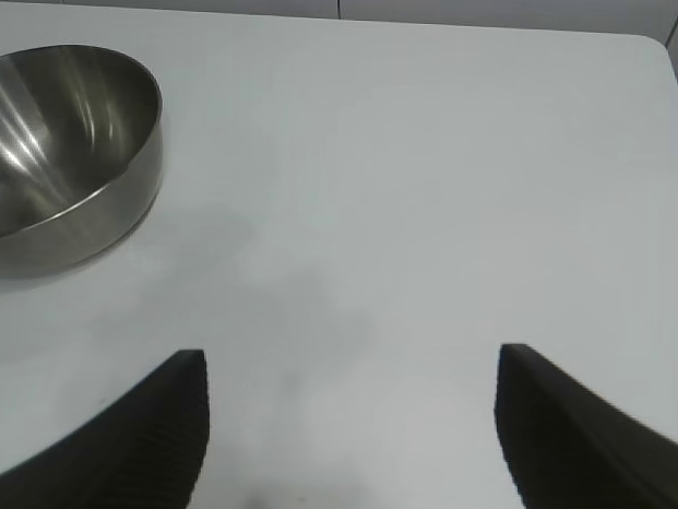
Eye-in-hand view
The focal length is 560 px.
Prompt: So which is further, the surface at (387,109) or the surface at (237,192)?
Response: The surface at (387,109).

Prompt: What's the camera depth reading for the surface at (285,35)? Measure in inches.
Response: 24.7 inches.

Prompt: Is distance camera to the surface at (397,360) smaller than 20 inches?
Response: Yes.

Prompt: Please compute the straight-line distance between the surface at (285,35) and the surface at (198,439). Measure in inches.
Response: 23.1 inches.

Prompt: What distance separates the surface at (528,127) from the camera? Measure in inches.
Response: 20.2 inches.

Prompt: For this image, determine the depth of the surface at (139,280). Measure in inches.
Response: 15.4 inches.

